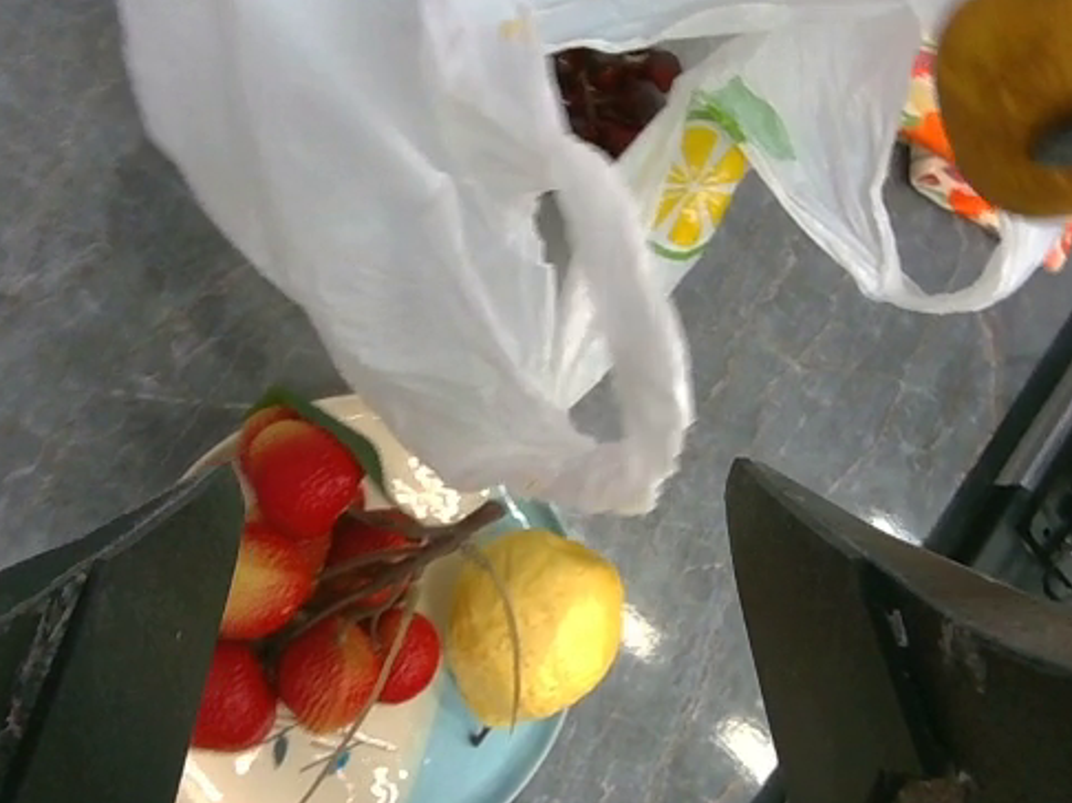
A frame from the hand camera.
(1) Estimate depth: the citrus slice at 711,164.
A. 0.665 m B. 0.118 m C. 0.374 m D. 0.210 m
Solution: C. 0.374 m
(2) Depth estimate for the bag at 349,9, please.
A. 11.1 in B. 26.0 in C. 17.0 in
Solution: A. 11.1 in
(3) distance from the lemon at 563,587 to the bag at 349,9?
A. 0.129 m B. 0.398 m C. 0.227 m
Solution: C. 0.227 m
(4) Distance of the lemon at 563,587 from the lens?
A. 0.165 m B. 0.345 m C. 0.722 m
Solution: B. 0.345 m
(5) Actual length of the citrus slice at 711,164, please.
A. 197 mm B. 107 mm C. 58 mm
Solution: C. 58 mm
